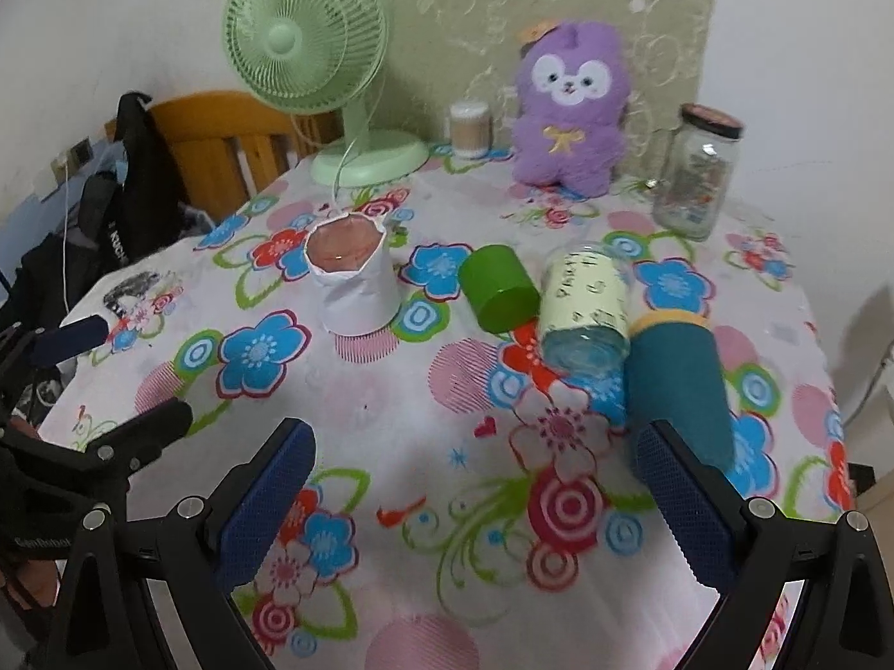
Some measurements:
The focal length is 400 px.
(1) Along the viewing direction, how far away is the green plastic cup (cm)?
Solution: 27.0 centimeters.
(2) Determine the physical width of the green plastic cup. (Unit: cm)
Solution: 4.7 centimeters.
